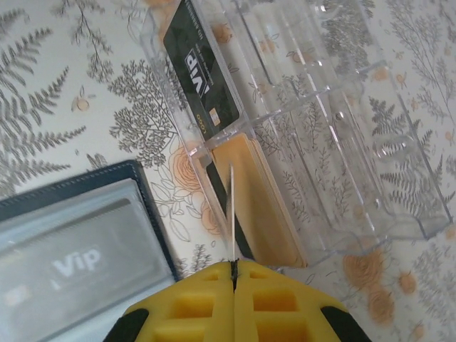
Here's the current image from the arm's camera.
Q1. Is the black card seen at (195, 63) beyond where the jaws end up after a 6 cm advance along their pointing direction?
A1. yes

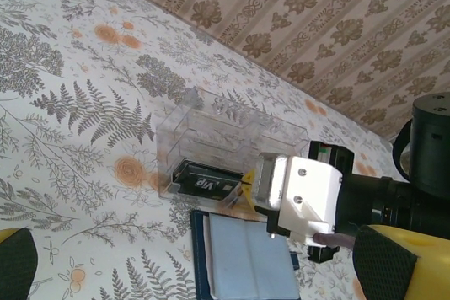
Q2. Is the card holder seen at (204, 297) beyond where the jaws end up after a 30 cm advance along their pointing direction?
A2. no

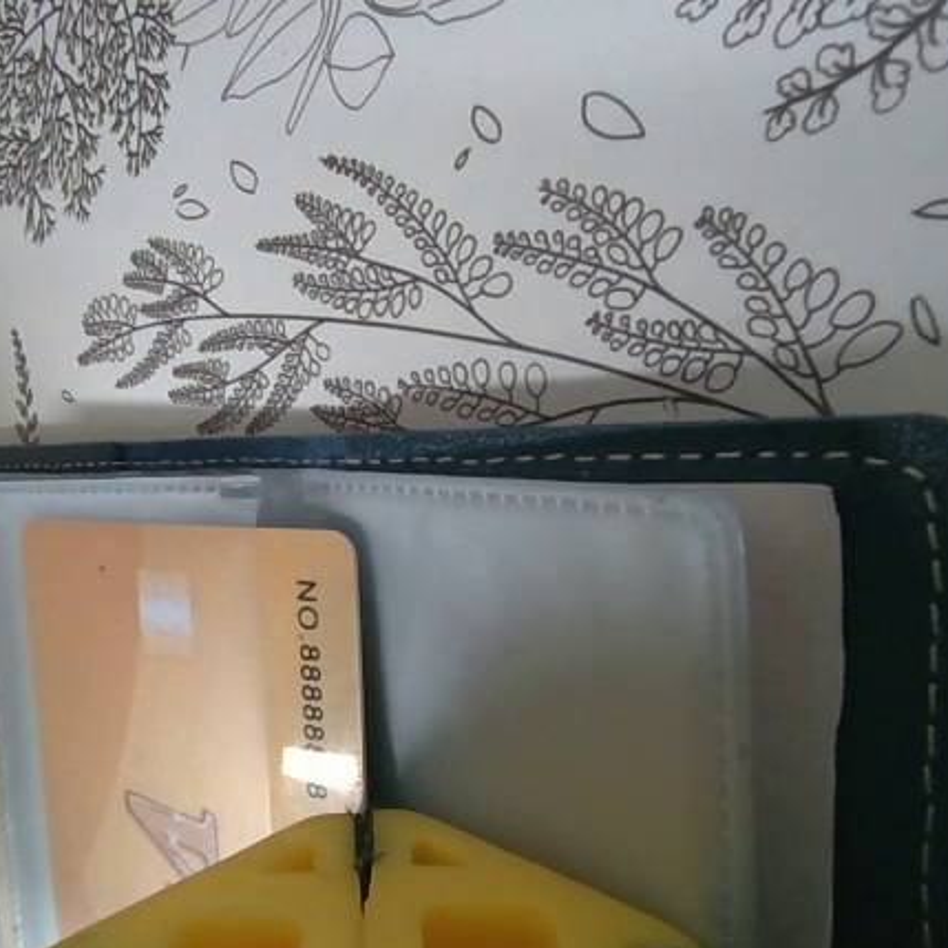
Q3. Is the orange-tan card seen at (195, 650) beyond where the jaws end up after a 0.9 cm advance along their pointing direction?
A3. yes

